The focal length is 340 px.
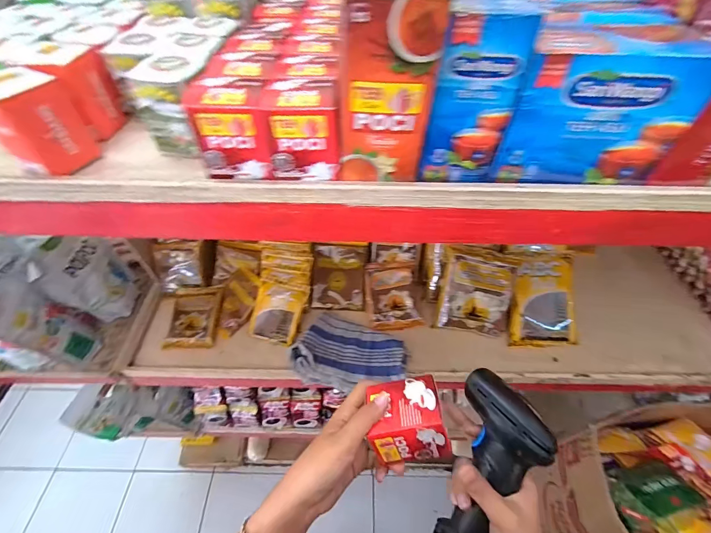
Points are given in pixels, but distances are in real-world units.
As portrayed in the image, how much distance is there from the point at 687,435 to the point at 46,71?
111.0cm

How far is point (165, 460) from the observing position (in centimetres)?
131.8

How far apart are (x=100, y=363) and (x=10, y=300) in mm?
174

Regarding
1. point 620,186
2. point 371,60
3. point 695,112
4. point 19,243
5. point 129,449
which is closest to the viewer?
point 371,60

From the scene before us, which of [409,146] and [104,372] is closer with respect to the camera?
[409,146]

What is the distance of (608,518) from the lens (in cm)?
55.6

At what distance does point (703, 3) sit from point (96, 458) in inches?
78.39

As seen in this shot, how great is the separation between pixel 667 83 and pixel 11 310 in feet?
2.70

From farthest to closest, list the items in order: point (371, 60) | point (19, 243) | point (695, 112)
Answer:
point (19, 243), point (695, 112), point (371, 60)

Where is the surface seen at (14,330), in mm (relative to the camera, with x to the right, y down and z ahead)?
(-513, 96, 513)

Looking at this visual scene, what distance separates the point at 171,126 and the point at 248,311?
419 mm

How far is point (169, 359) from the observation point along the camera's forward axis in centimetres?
63.1

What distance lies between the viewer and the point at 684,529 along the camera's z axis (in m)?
0.59

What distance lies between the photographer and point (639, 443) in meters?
0.72

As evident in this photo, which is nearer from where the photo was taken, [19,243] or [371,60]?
[371,60]

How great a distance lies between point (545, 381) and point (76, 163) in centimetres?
72.9

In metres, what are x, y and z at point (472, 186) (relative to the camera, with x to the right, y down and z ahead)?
(0.101, -0.069, 0.293)

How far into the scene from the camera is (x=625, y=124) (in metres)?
0.25

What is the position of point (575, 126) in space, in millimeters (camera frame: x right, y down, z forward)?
(166, -106, 256)

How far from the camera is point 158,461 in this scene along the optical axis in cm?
132.6

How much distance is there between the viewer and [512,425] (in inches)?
12.18

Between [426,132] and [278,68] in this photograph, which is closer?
[426,132]

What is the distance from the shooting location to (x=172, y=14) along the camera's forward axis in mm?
379
